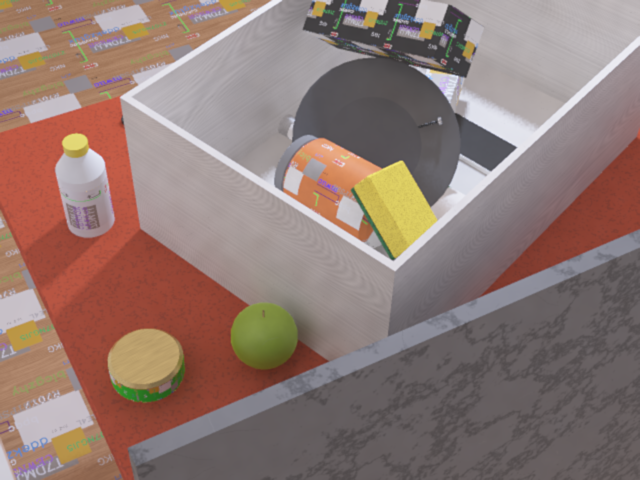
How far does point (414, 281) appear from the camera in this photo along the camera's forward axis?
1.073 meters

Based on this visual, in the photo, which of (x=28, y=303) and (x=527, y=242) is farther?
(x=28, y=303)

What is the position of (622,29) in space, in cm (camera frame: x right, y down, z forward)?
(41.0, -28.5, 139.6)

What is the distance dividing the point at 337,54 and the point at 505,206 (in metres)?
0.435

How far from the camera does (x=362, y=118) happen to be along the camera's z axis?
1304mm

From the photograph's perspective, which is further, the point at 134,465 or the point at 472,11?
the point at 472,11

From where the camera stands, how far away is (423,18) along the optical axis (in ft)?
3.953

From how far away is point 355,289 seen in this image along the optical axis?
3.554 ft

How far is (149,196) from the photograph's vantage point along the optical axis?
4.198ft

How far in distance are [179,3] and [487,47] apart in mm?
1502

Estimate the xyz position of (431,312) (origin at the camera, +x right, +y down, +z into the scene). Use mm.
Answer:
(126, 82, 1167)

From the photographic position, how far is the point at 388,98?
4.301 feet

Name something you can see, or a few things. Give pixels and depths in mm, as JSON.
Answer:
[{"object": "jar", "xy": [327, 183], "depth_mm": 1157}, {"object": "sponge", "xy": [394, 208], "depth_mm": 1084}]

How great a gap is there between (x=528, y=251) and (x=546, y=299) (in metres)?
0.311

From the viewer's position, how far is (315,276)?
1.122 metres

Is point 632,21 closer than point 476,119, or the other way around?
point 632,21

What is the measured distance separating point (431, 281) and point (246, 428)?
29.8 centimetres

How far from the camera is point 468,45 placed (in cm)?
122.8
